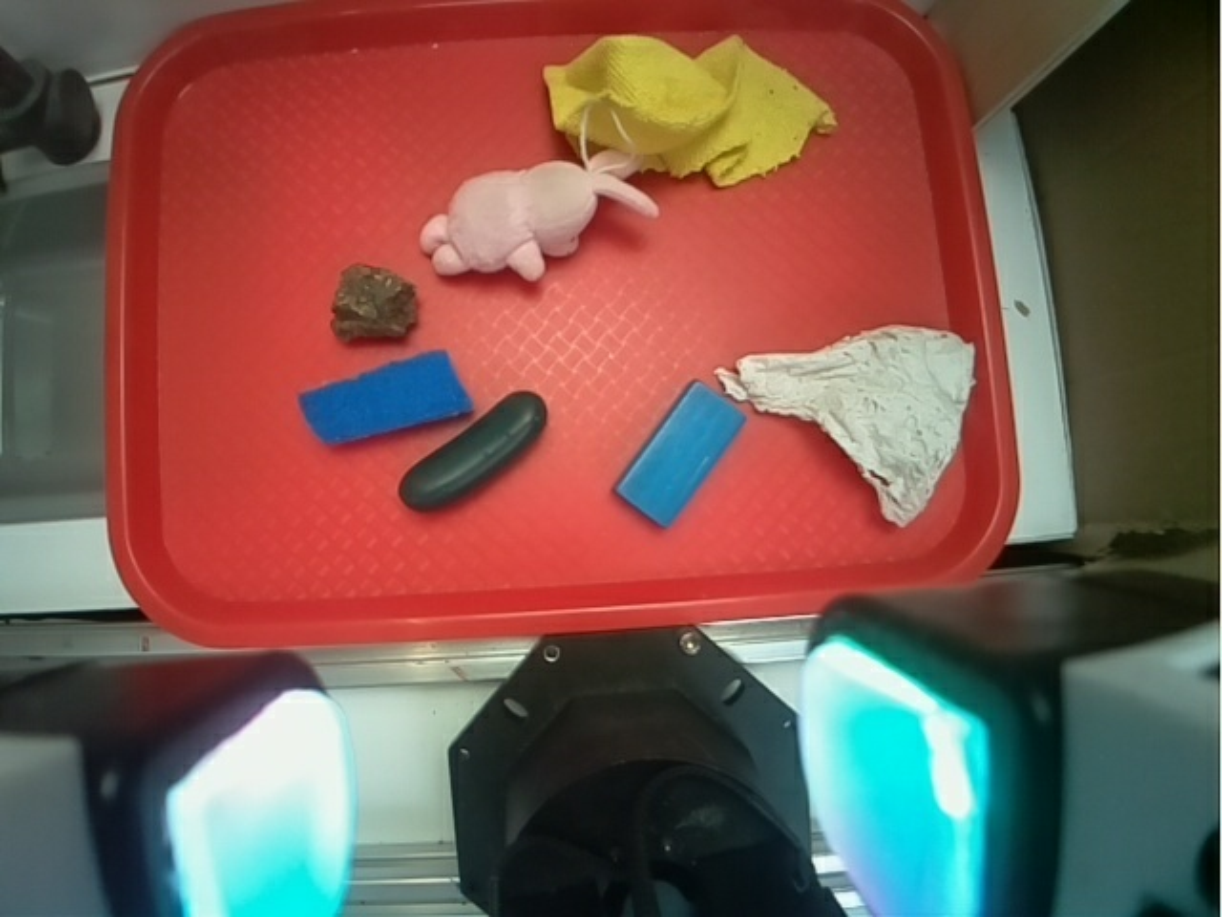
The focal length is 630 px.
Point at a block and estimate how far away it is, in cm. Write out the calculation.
Position in the image: (678, 453)
Edges: (639, 511), (723, 397)
Size in the image = √((723 - 639)² + (511 - 397)²) = 142 px
Physical size ≈ 6.1 cm
Depth = focal length · physical size / size in the image = 630 · 6.1 / 142 = 27.1 cm
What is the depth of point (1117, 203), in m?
0.254
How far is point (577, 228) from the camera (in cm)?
26.3
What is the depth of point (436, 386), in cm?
26.8
